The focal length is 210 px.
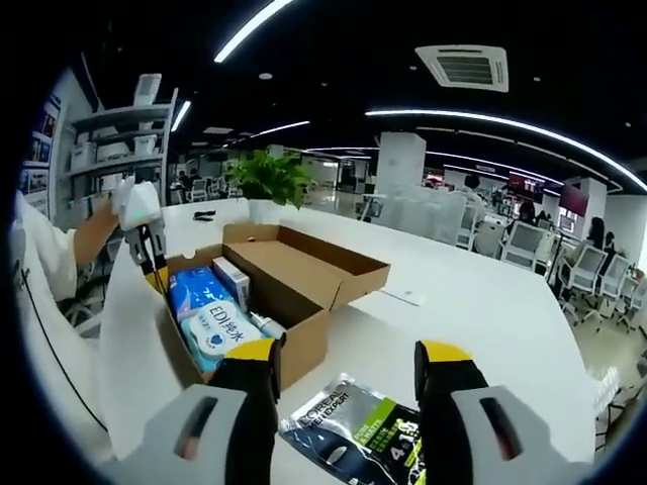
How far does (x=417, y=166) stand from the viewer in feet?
16.572

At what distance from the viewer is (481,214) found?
2307mm

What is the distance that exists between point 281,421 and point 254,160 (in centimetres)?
84.4

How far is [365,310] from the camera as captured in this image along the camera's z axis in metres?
0.393

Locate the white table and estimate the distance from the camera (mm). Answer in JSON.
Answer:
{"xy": [486, 333], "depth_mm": 317}

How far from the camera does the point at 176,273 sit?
0.313 meters

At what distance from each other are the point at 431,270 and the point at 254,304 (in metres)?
0.506

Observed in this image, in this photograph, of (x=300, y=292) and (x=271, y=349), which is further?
(x=300, y=292)

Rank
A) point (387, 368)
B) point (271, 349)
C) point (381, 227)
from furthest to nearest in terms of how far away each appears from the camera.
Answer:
point (381, 227)
point (387, 368)
point (271, 349)

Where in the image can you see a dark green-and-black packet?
(355, 429)

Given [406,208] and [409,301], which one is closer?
[409,301]

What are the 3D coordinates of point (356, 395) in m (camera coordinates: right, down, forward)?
(0.019, 0.176, 0.206)

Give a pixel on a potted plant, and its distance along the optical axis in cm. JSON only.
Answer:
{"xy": [268, 176], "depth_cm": 78.0}

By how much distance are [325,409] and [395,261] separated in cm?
53.0

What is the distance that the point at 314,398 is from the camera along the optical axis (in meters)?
0.198

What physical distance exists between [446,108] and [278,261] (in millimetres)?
3811

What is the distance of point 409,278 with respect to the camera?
1.778 ft

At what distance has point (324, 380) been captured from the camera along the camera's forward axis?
23.1 cm

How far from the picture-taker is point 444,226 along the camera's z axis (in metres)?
0.988

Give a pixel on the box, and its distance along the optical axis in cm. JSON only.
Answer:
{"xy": [303, 333], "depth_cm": 20.8}

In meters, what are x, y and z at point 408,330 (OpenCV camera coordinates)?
(0.121, 0.149, 0.339)
